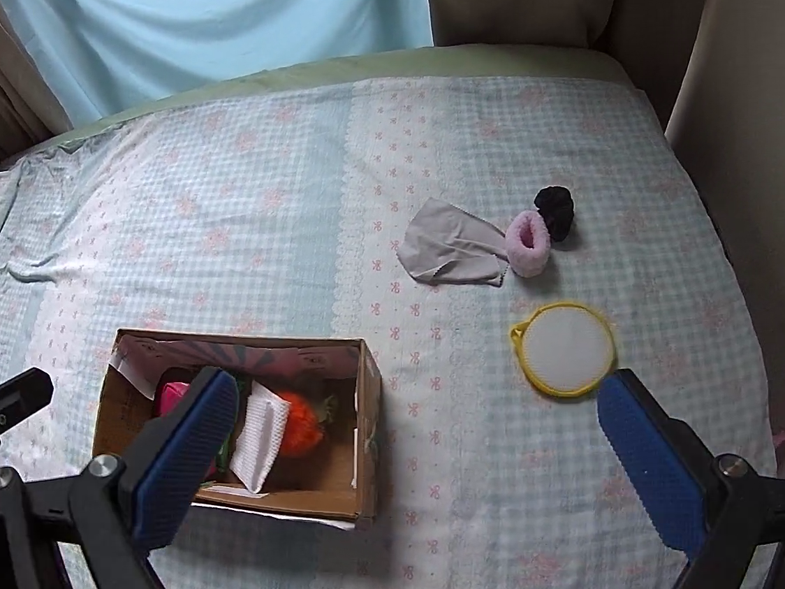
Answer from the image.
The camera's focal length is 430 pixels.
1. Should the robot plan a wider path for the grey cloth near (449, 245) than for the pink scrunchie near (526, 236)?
yes
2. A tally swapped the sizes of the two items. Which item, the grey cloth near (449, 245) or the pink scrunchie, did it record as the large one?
the pink scrunchie
